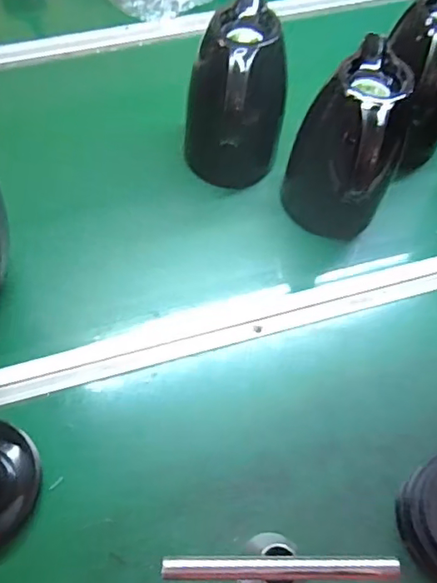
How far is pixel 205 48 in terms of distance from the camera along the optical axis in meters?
0.633

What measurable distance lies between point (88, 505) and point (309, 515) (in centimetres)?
21.7

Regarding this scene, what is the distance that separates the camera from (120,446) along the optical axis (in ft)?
1.852

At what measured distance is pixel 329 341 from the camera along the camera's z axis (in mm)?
632

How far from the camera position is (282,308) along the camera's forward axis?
65.9cm

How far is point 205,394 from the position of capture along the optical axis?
60.1 cm

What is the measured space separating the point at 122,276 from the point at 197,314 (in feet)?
0.350

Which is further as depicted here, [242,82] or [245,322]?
[245,322]

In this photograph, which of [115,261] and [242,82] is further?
[115,261]

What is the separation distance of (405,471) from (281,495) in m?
0.130

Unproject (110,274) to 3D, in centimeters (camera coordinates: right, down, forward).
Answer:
(-13.6, -2.1, 67.6)

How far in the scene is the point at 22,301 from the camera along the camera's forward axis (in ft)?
2.109

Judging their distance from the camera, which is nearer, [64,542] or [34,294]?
[64,542]

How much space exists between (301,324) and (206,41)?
341 millimetres

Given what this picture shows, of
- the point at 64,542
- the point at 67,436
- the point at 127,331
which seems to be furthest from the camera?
the point at 127,331

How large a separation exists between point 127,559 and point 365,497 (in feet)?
0.790

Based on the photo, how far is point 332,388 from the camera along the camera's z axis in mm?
611

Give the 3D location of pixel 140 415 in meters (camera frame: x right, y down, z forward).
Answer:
(-0.085, 0.134, 0.584)

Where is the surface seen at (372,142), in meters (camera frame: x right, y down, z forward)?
(0.152, -0.148, 0.559)

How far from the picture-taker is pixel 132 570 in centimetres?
50.3

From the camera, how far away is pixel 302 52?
0.902 metres

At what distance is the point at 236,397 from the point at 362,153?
289 millimetres

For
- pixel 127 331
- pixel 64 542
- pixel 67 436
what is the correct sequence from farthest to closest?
pixel 127 331 > pixel 67 436 > pixel 64 542
